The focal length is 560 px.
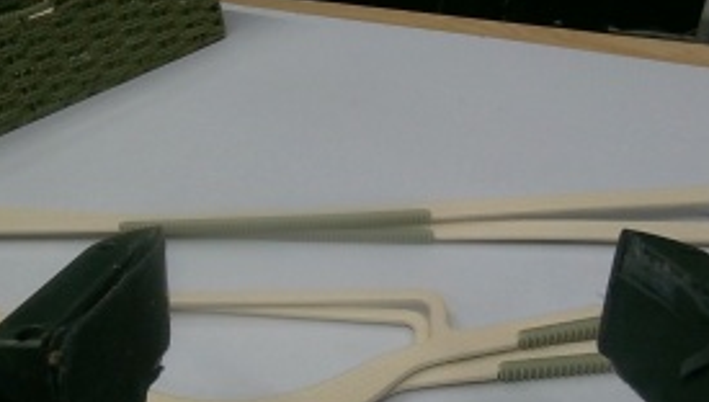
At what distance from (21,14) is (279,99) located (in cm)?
18.7

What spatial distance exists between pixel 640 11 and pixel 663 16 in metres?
0.072

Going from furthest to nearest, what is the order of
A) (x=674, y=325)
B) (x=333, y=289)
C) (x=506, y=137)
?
(x=506, y=137) → (x=333, y=289) → (x=674, y=325)

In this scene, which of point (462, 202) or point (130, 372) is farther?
point (462, 202)

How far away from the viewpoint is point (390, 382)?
18.6cm

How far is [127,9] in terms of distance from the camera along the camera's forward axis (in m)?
0.443

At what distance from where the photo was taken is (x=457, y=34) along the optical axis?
46.8cm

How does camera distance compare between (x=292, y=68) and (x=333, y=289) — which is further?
(x=292, y=68)

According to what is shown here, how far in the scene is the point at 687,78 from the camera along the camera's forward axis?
362mm

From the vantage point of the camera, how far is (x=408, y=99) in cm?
37.7

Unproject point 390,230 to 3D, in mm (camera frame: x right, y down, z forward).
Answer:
(16, 14, 258)

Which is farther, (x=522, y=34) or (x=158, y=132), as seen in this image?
(x=522, y=34)

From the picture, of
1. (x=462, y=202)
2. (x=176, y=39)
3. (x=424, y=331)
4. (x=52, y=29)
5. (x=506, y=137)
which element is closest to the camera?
(x=424, y=331)

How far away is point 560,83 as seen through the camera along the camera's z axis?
0.373 m

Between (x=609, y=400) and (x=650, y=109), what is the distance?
21.3cm

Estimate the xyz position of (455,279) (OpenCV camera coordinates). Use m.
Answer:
(0.041, 0.033, 0.231)

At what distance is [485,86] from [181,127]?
0.673 feet

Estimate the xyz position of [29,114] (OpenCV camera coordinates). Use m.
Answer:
(-0.237, -0.063, 0.401)

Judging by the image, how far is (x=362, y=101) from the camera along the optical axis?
1.251 ft

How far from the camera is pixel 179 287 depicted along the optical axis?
24.1 cm

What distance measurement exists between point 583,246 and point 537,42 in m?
0.280

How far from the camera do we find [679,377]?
7.7 centimetres

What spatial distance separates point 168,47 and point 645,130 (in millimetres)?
369
